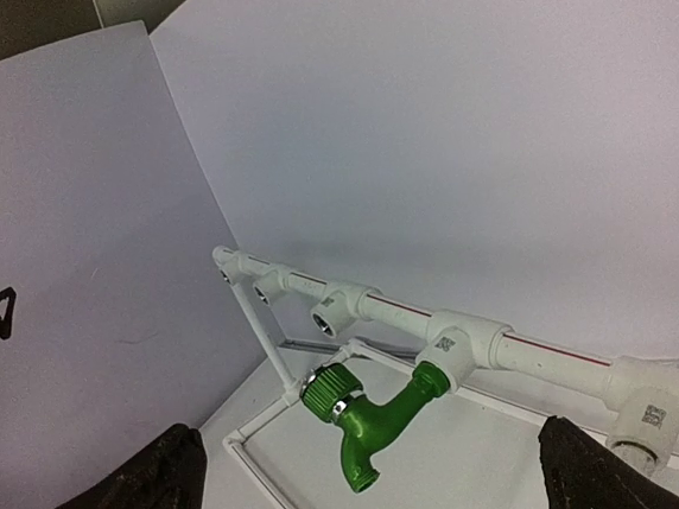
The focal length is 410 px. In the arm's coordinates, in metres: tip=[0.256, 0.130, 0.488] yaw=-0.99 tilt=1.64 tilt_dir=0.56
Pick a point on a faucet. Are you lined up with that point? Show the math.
Faucet: pixel (331, 393)
Where the gripper would land if lowered vertically: below the picture
Offset right in the picture ≈ -0.061 m
Offset up in the picture ≈ 0.133 m
Picture right, in the arm's axes = (cos(yaw), sin(yaw)) = (cos(-0.99), sin(-0.99)) = (0.549, -0.836)
Picture up, in the arm's axes = (-sin(yaw), cos(yaw)) = (0.836, 0.549)
Move = offset right · picture right + offset up · picture up = -0.061 · (0.549, -0.836) + 0.133 · (0.836, 0.549) = (0.078, 0.124) m
Target = tip + move = (0.256, 0.130) + (0.078, 0.124) = (0.334, 0.254) m
Distance to move = √(0.078² + 0.124²) = 0.146 m
Lined up (within 0.02 m)? 0.146 ≥ 0.02, so no
